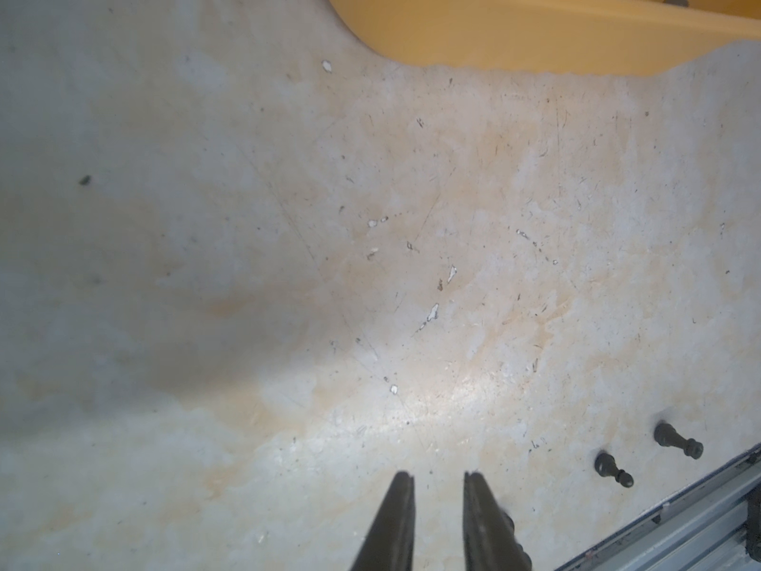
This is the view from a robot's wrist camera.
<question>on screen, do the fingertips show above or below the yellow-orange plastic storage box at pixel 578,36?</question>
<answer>below</answer>
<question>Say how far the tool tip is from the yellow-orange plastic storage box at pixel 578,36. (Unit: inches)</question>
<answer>approx. 6.3 inches</answer>
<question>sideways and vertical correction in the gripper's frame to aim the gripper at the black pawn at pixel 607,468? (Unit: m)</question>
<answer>right: 0.127 meters, down: 0.113 meters</answer>
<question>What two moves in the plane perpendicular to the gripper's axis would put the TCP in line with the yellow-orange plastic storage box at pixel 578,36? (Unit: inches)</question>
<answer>right: 2.3 inches, up: 4.6 inches</answer>
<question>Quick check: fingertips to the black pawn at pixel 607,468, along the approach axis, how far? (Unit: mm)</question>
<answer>approx. 87 millimeters</answer>
